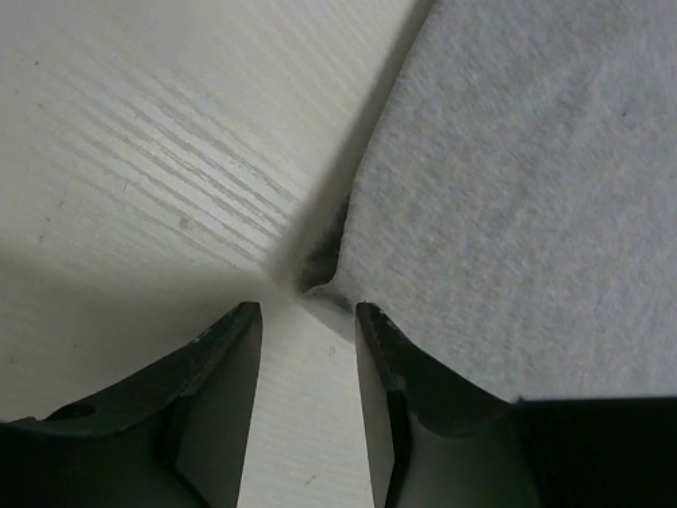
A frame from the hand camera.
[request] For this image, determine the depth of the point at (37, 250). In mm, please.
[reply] 116
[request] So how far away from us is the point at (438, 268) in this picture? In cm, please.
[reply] 20.0
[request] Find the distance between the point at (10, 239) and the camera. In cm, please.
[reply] 11.2
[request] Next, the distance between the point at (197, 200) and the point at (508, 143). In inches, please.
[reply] 5.2
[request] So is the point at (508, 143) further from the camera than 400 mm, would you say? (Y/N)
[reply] N.
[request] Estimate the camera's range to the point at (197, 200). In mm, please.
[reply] 137
